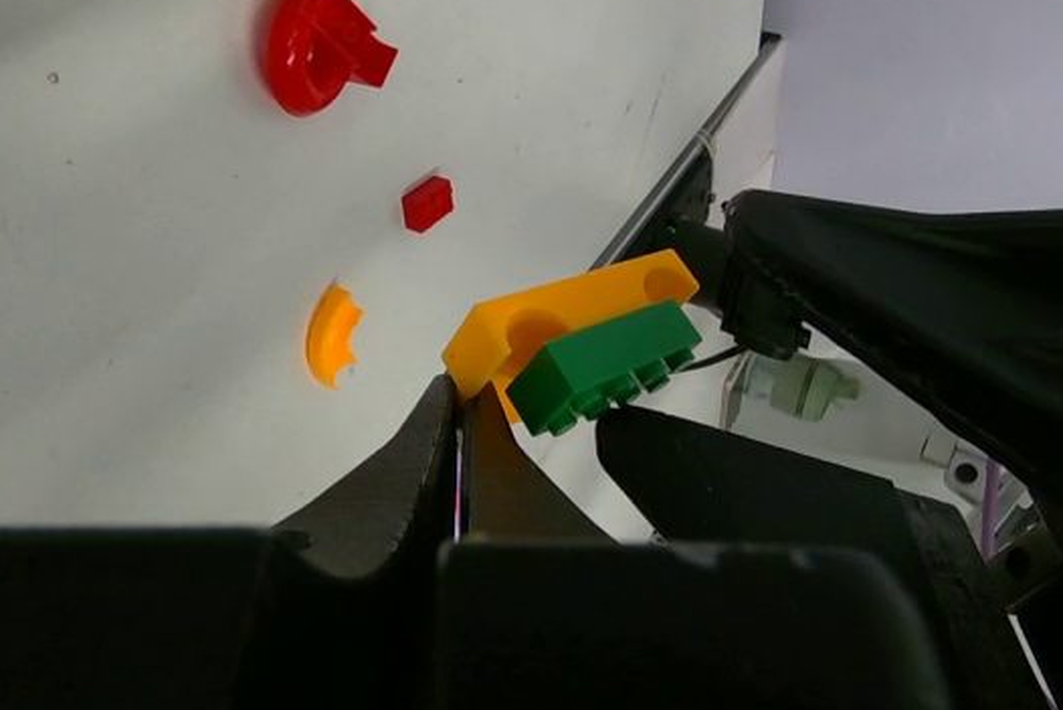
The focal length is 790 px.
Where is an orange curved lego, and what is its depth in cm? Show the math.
Location: (328, 348)
Endpoints: (325, 384), (340, 288)
Apparent span = √((340 - 325)² + (384 - 288)²) = 97 px
Physical span ≈ 4.1 cm
Distance = focal length × physical span / apparent span = 790 × 4.1 / 97 = 33.4 cm
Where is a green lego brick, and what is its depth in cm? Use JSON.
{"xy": [585, 373], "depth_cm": 12.2}
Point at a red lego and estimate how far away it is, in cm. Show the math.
Location: (324, 49)
Endpoints: (273, 88), (359, 8)
Apparent span = √((359 - 273)² + (88 - 8)²) = 117 px
Physical span ≈ 3.9 cm
Distance = focal length × physical span / apparent span = 790 × 3.9 / 117 = 26.3 cm
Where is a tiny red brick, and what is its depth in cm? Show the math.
Location: (427, 201)
Endpoints: (404, 219), (451, 188)
Apparent span = √((451 - 404)² + (219 - 188)²) = 56 px
Physical span ≈ 2.6 cm
Distance = focal length × physical span / apparent span = 790 × 2.6 / 56 = 36.7 cm
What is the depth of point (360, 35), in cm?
26.5
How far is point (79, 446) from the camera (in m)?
0.243
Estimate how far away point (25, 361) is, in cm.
22.0
